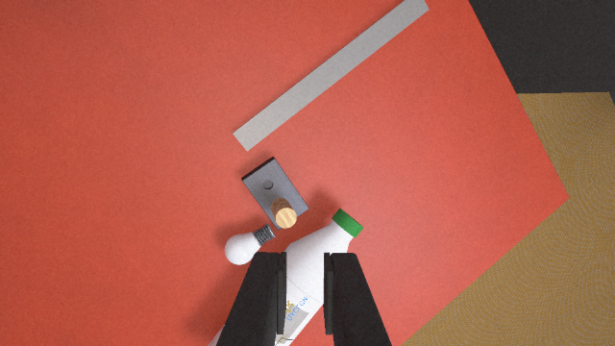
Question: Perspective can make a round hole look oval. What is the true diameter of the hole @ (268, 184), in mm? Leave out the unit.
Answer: 10

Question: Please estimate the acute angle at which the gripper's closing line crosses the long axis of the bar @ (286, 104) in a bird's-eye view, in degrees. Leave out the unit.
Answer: 37

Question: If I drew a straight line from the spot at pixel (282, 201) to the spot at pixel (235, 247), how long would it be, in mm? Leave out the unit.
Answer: 61

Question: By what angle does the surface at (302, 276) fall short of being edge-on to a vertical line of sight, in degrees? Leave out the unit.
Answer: 60

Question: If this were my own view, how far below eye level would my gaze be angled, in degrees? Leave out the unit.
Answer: 72

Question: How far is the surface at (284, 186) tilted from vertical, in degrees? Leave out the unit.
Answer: 90

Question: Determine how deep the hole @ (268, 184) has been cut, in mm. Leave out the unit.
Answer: 5

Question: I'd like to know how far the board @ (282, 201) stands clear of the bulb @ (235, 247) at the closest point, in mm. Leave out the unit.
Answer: 4

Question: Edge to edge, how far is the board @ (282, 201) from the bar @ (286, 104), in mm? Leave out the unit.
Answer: 19

